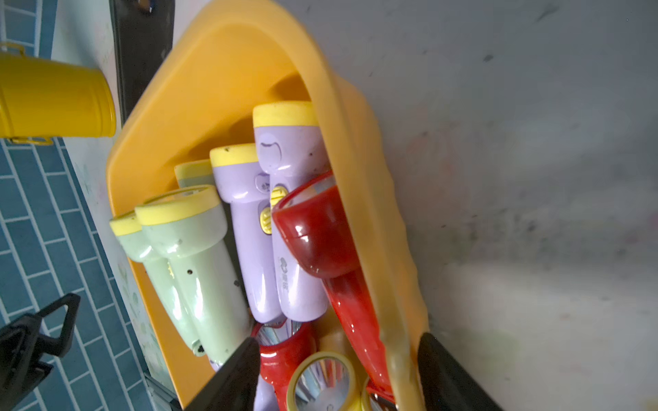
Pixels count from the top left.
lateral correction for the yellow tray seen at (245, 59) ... Left.
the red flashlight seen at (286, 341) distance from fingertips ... 6.1 centimetres.
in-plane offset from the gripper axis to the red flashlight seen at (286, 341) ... Left 2.8 centimetres / down 4.4 centimetres.
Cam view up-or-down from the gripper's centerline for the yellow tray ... Up.
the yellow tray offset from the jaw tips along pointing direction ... 5.3 centimetres.
